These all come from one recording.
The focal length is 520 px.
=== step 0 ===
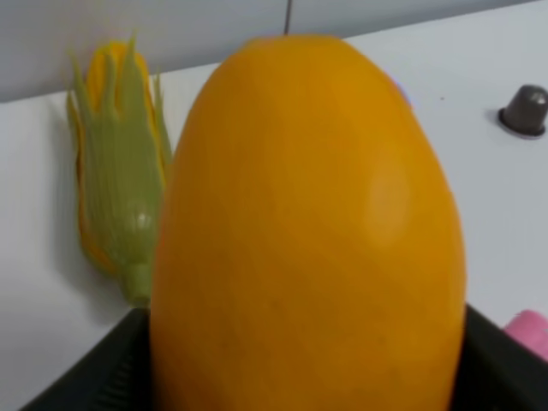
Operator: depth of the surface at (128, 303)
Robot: 21.6 centimetres, roughly.
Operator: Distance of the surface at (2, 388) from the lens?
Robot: Depth: 18.4 centimetres.
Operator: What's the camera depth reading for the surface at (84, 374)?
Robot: Depth: 8.3 centimetres.
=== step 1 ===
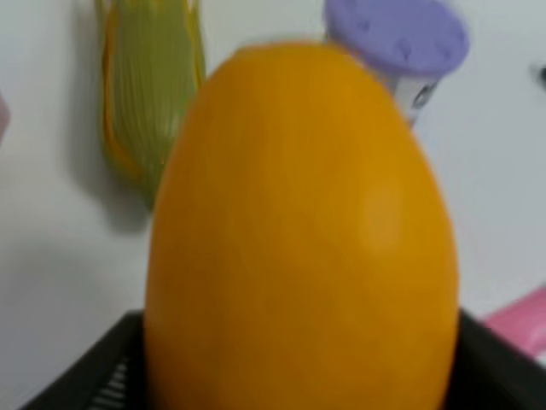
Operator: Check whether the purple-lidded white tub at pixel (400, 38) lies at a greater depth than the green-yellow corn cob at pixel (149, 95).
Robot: yes
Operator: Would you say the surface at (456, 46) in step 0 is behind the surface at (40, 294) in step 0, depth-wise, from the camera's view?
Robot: yes
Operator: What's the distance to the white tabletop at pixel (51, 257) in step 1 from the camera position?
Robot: The depth is 18.1 centimetres.
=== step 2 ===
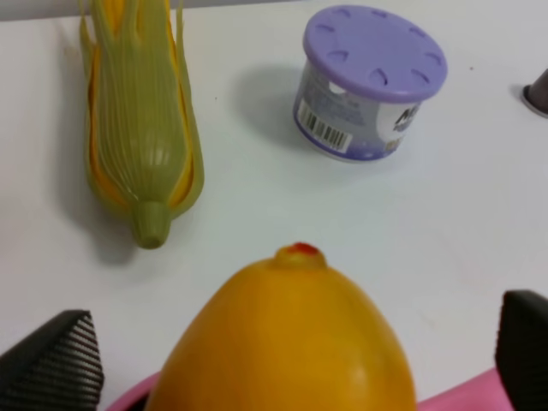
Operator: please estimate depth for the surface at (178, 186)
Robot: The depth is 19.5 centimetres.
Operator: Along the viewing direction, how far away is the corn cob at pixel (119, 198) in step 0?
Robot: The camera is 20.9 centimetres from the corn cob at pixel (119, 198) in step 0.
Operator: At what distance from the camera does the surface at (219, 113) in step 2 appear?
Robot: The camera is 27.0 centimetres from the surface at (219, 113) in step 2.
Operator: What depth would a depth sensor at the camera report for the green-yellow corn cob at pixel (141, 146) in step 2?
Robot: It's about 19.1 centimetres away.
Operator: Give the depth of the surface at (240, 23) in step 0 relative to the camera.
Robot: Estimated at 35.3 centimetres.
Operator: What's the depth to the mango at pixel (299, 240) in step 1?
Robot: That's 7.5 centimetres.
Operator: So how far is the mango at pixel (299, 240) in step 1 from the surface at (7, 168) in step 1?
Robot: Looks like 16.4 centimetres.
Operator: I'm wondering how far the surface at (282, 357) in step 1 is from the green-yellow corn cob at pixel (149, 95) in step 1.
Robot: That's roughly 13.8 centimetres.
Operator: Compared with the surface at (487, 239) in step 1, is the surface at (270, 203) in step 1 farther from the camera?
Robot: no
